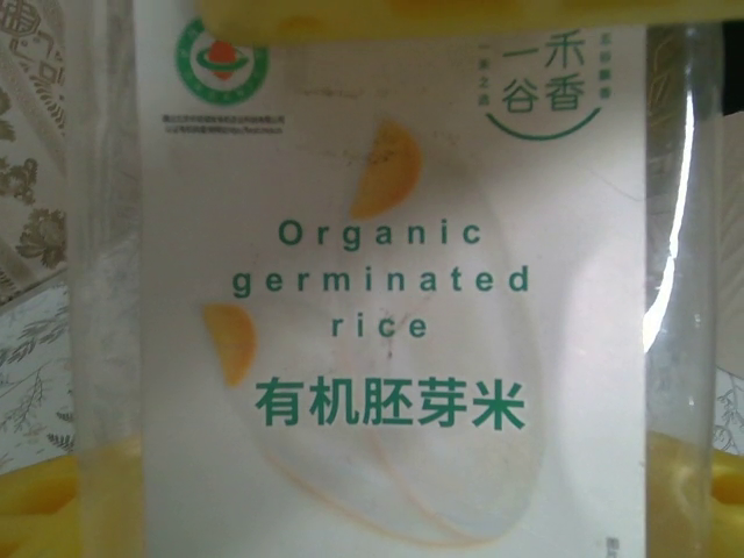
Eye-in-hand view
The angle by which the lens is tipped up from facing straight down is 41°.
